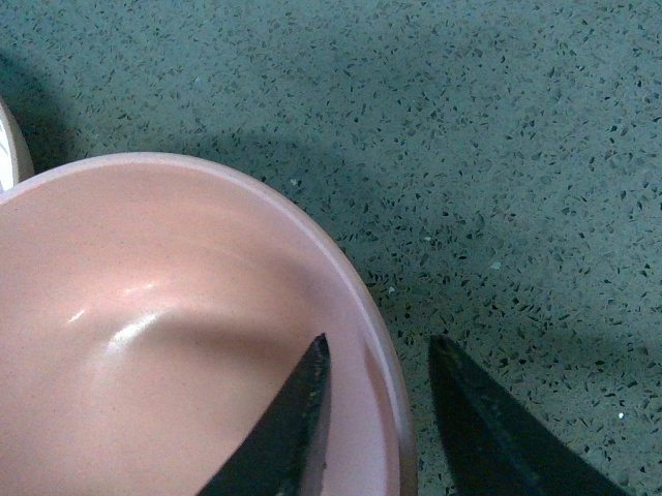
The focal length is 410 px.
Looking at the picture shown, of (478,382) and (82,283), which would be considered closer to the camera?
(478,382)

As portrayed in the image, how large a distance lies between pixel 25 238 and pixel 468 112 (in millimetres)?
146

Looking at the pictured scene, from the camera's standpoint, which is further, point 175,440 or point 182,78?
point 182,78

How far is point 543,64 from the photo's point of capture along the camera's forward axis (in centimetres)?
14.5

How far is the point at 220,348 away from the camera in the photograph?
138mm

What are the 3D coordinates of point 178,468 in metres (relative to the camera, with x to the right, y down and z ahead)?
(-0.050, 0.071, 0.134)

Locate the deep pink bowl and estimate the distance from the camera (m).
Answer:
(125, 342), 0.142 m

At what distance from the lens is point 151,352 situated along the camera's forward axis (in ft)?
0.464

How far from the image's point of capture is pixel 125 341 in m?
0.142

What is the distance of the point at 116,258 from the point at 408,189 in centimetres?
9.9

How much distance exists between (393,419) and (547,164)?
0.103 metres

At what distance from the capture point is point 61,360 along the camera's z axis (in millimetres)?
136

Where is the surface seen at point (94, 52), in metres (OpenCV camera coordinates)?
(-0.108, -0.092, 0.187)

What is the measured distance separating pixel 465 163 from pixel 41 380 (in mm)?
159

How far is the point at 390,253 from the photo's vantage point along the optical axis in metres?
0.141

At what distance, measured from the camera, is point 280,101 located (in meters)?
0.162

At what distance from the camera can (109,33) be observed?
188 millimetres

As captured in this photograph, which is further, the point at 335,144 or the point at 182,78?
the point at 182,78
